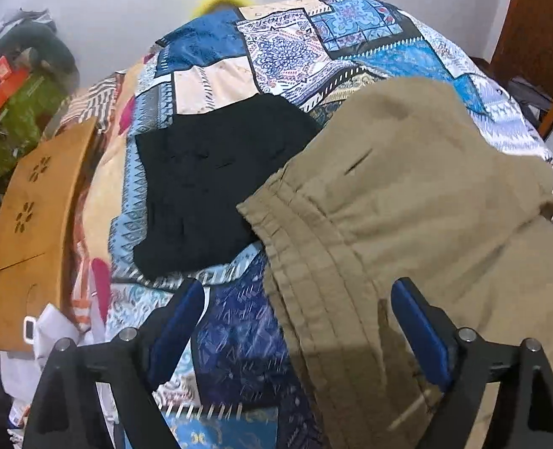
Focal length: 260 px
pixel of the khaki pants: <423, 209>
patchwork bedspread pixel: <228, 344>
